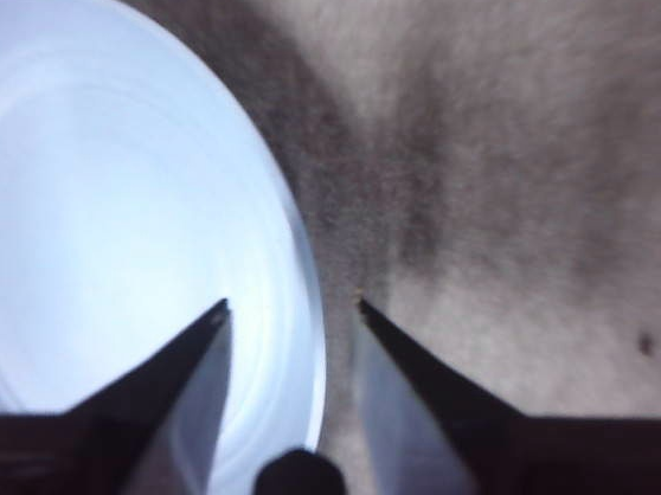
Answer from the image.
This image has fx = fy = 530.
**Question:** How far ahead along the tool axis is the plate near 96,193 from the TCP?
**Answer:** Approximately 7.3 cm.

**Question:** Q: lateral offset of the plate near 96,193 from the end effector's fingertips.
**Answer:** 6.9 cm left.

